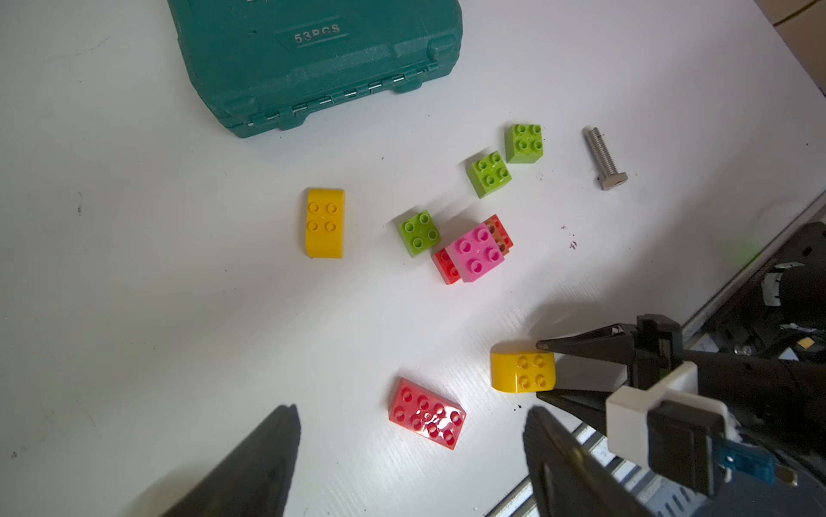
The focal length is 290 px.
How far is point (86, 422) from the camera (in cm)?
23.9
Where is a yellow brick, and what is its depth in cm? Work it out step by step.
Location: (325, 201)
Edge pixels: (307, 222), (343, 224)
Apparent span = sqrt((343 - 307)^2 + (224 - 222)^2) = 36 px
True span: about 3.2 cm
Distance from the camera = focal length * true span / apparent span = 290 * 3.2 / 36 = 25.8 cm
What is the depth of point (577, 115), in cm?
32.5
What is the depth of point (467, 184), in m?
0.301
